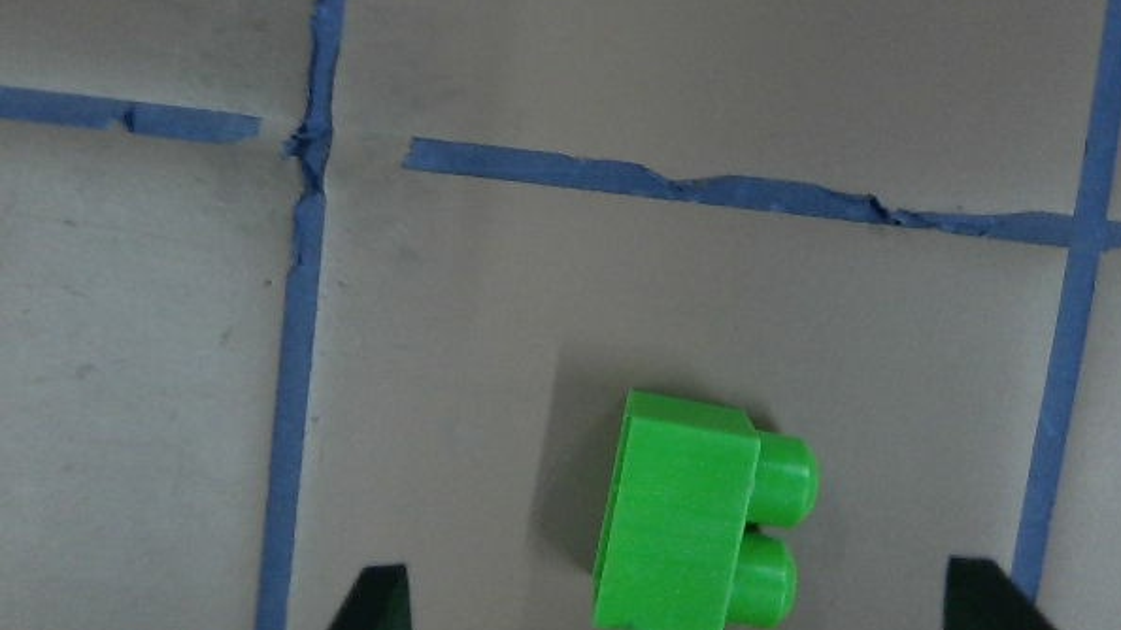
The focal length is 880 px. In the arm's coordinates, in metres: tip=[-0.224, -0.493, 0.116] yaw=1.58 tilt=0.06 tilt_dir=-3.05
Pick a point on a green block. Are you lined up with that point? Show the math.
Green block: at (685, 568)
Spot straight below the gripper: (653, 457)
Error right in the picture ≈ 0.009 m
Error up in the picture ≈ -0.033 m
Picture right, in the arm's axes = (cos(yaw), sin(yaw)) = (cos(1.58), sin(1.58)) = (-0.009, 1.000)
Picture up, in the arm's axes = (-sin(yaw), cos(yaw)) = (-1.000, -0.009)
Move = error right × picture right + error up × picture up = 0.009 × (-0.009, 1.000) + (-0.033) × (-1.000, -0.009) = (0.033, 0.009) m
Goal = tip + move = (-0.224, -0.493) + (0.033, 0.009) = (-0.191, -0.484) m
Distance to move = √(0.033² + 0.009²) = 0.034 m
Lined up (within 0.02 m)? 0.034 ≥ 0.02, so no
